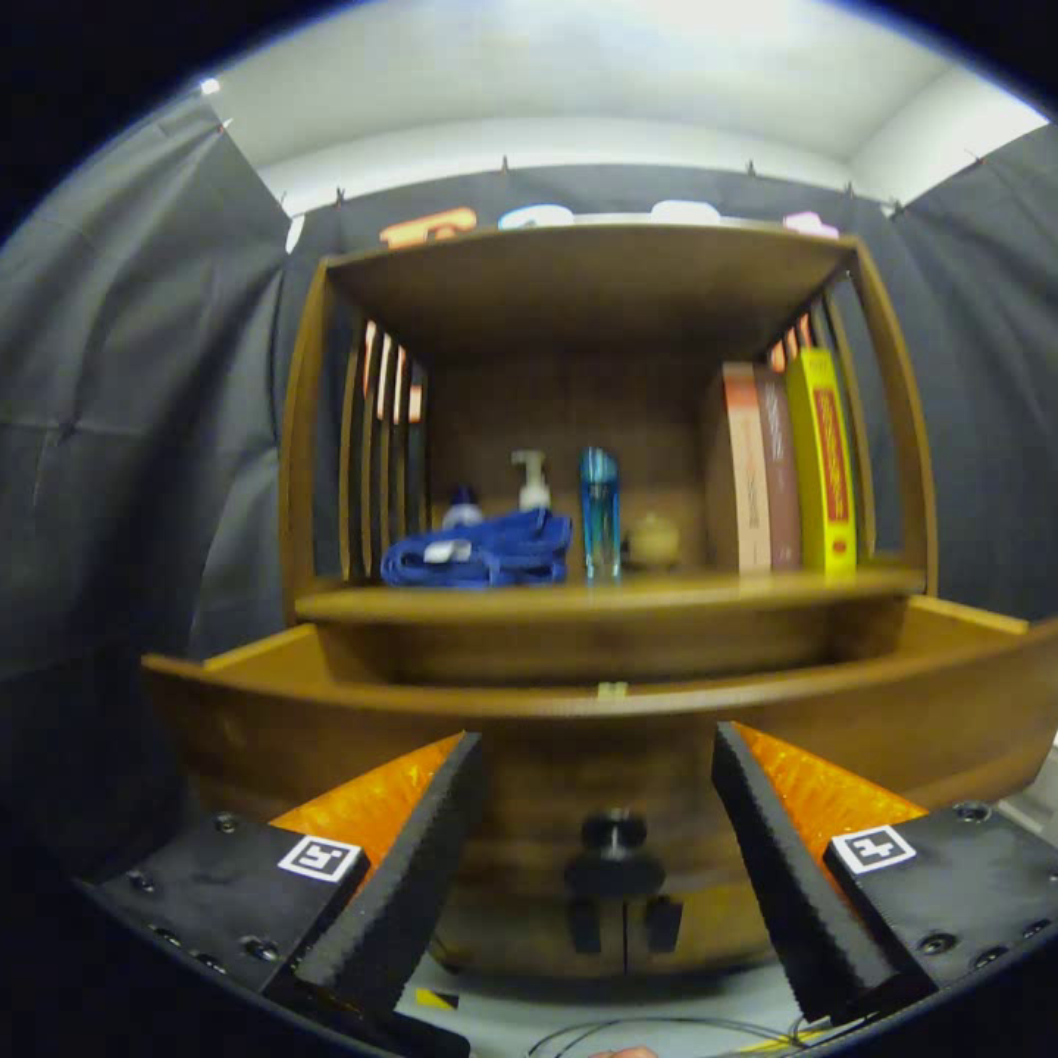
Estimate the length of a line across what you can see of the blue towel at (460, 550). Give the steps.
Physical span: about 20.0 cm
Opposite edges: (386, 555), (568, 545)
Span in the image = sqrt((568 - 386)^2 + (555 - 545)^2) = 182 px
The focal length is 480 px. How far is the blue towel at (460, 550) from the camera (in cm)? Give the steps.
Depth = focal length * physical span / span in the image = 480 * 20.0 / 182 = 52.7 cm
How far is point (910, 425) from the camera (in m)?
0.36
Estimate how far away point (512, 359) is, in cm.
74.2
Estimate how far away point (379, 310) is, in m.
0.52
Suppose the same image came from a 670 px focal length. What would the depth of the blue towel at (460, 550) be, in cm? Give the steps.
Depth = focal length * physical span / span in the image = 670 * 20.0 / 182 = 73.6 cm
